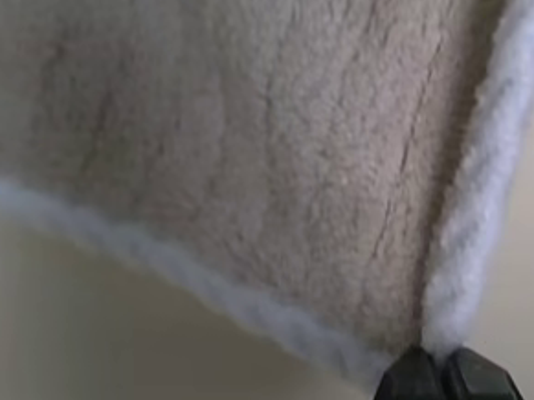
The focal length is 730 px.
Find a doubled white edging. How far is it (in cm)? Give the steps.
Position in the image: (476, 200)
Edges: (482, 87), (533, 102)
Span in pixels = √((533 − 482)² + (102 − 87)²) = 53 px
Real span ≈ 1.1 cm
Depth = focal length × real span / span in pixels = 730 × 1.1 / 53 = 15.2 cm
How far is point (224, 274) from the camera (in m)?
0.152
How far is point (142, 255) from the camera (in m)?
0.151
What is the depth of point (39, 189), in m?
0.146
